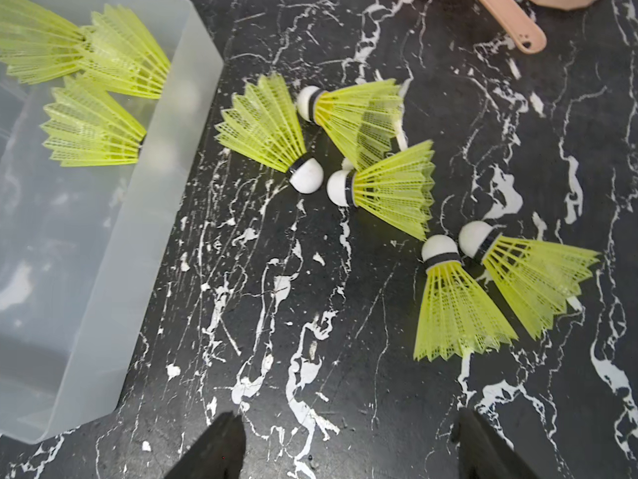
Question: Which lateral direction should the end effector move to get clear of the translucent frosted storage box at (26,244)?
Answer: Right.

Question: Answer right or left: which side of the gripper is the shuttlecock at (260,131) on in the image?
Answer: Left.

Question: To place the translucent frosted storage box at (26,244) at the shuttlecock, would a person move it down or up in the picture?
Answer: Up.

Question: Suppose the gripper extends 40 centimeters forward. Do the fingertips end up short of the point level with the shuttlecock?
Answer: No.

